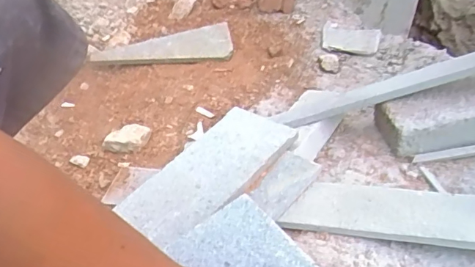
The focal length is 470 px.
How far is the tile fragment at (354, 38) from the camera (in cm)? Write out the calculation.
Edges: (322, 35), (378, 44)
Actual size ≈ 12.3 cm
Size in pixels = sqrt((378 - 322)^2 + (44 - 35)^2) = 57 px
Depth = focal length * actual size / size in pixels = 470 * 12.3 / 57 = 101.4 cm
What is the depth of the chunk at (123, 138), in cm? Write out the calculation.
Edges: (104, 138), (149, 138)
Actual size ≈ 7.6 cm
Size in pixels = 149 - 104 = 45 px
Depth = focal length * actual size / size in pixels = 470 * 7.6 / 45 = 79.4 cm
